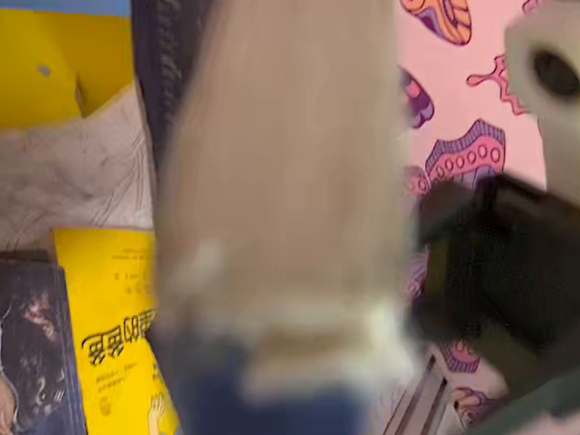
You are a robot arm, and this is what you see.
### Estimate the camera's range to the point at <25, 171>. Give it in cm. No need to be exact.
39cm.

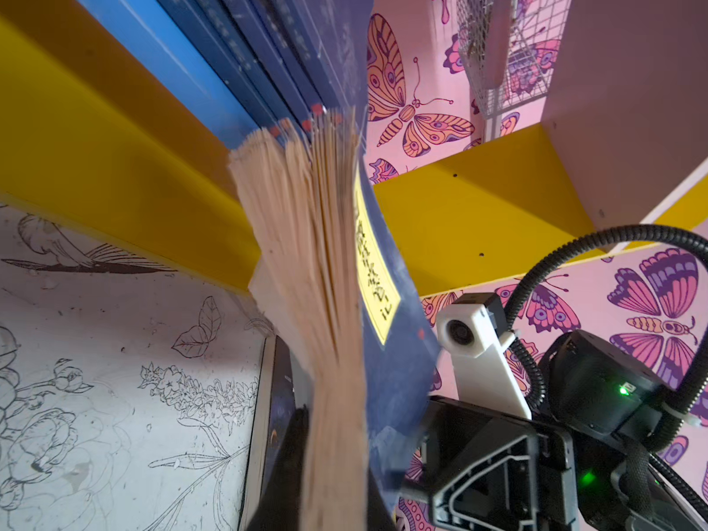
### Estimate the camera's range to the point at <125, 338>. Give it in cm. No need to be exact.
20cm.

